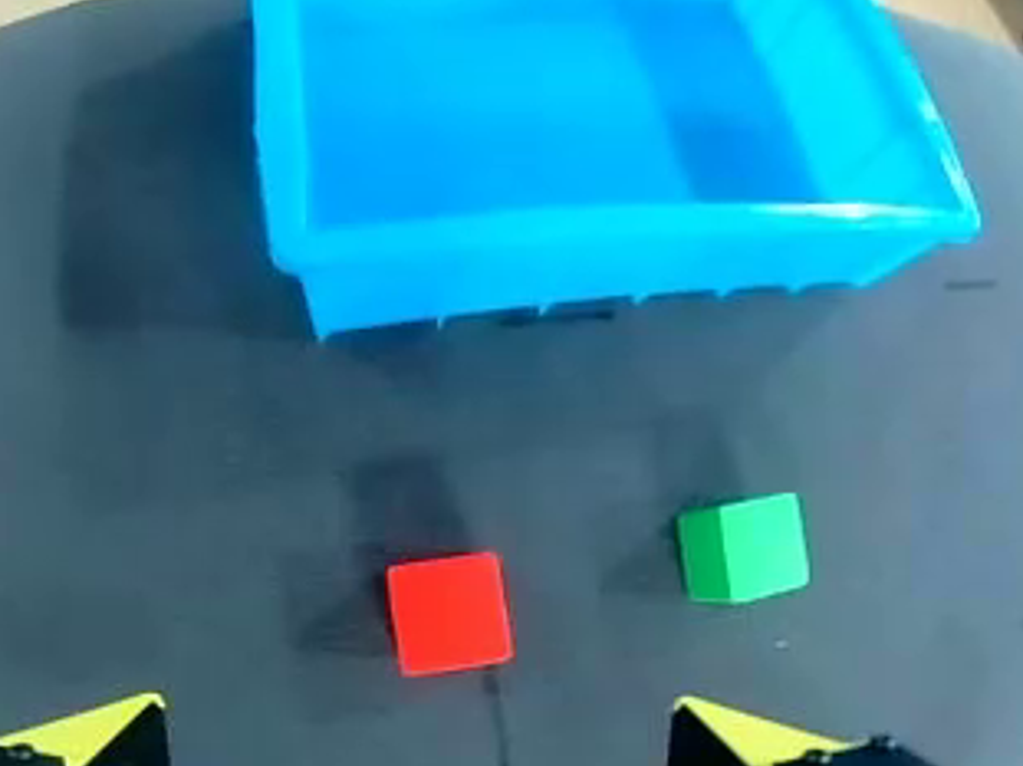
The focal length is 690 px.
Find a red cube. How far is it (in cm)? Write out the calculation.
Position in the image: (452, 616)
Endpoints: (389, 623), (507, 606)
Span in pixels = √((507 - 389)² + (623 - 606)²) = 119 px
True span ≈ 3.1 cm
Depth = focal length · true span / span in pixels = 690 · 3.1 / 119 = 18.0 cm
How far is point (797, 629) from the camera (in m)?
0.209
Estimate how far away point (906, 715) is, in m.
0.205
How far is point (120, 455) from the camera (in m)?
0.205
